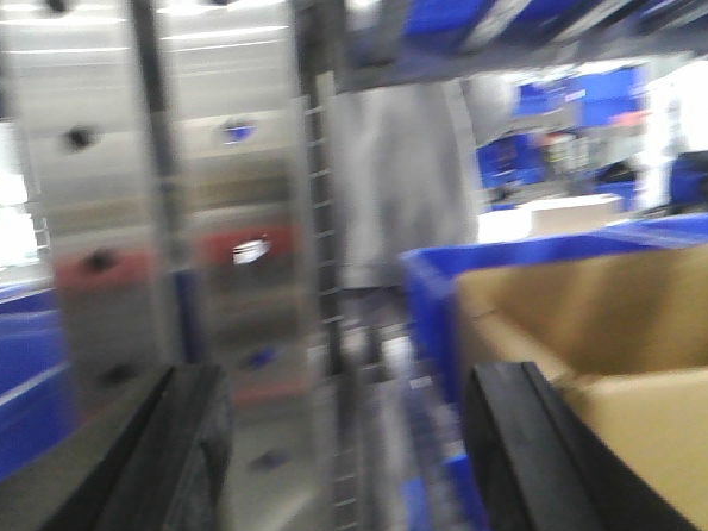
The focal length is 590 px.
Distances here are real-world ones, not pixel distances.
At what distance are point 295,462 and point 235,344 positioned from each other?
6.2cm

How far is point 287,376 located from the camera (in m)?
0.261

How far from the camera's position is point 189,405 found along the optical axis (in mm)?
105

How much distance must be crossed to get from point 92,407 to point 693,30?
3.630ft

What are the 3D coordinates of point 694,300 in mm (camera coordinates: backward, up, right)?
(-637, -36, 358)

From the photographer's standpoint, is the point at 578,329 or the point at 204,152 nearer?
the point at 204,152

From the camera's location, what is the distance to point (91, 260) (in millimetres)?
240

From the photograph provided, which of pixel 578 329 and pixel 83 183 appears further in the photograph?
pixel 578 329

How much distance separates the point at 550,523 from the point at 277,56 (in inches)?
7.89

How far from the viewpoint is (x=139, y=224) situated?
23.6 centimetres

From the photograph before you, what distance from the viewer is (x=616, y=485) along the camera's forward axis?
0.270 ft

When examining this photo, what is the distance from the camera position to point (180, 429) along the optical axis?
9.9 centimetres

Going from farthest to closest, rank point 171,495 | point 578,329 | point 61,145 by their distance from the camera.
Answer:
1. point 578,329
2. point 61,145
3. point 171,495

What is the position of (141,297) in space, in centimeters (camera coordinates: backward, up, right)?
(-24.4, -1.3, -8.9)

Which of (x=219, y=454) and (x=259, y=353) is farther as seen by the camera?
(x=259, y=353)

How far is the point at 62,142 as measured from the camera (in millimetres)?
228

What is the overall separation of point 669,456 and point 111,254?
299 millimetres

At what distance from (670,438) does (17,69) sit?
13.92 inches

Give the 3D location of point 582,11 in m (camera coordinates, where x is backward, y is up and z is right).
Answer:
(-0.863, 0.376, 0.337)

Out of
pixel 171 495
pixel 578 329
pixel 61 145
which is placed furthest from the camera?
pixel 578 329

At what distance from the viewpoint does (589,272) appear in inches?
24.79

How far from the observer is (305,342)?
260 millimetres

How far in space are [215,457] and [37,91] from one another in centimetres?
17.9
